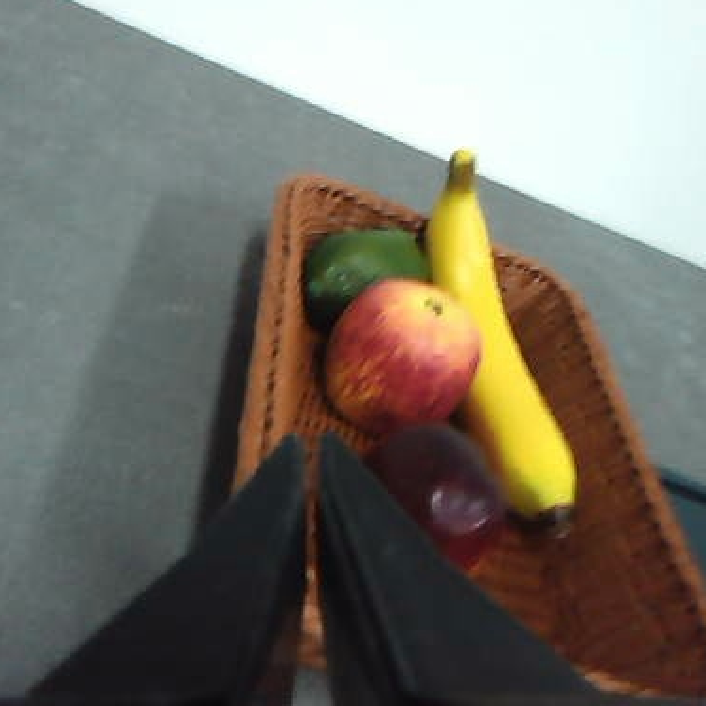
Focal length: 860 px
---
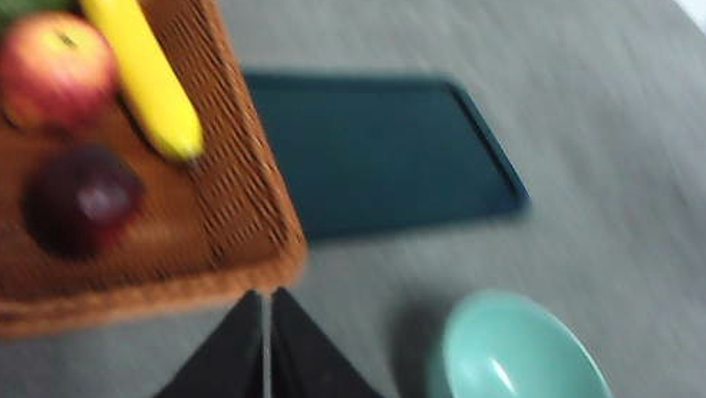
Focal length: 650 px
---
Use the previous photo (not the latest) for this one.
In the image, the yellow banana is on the right.
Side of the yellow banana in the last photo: left.
